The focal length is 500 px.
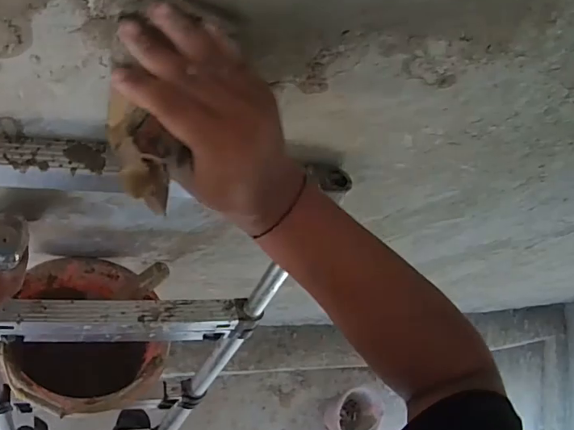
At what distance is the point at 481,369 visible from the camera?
0.389m

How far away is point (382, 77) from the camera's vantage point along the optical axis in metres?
0.380

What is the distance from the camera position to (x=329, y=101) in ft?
1.349

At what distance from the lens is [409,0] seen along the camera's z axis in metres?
0.291

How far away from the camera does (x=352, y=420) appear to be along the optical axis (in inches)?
88.74

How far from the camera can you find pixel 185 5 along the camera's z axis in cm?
26.6

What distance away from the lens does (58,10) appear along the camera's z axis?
0.258m

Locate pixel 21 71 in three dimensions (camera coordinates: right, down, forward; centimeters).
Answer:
(-18.1, -10.5, 30.5)

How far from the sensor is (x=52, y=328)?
0.595 m

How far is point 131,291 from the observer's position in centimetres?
81.8

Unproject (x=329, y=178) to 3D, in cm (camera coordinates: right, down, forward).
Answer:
(4.7, -3.9, 53.9)
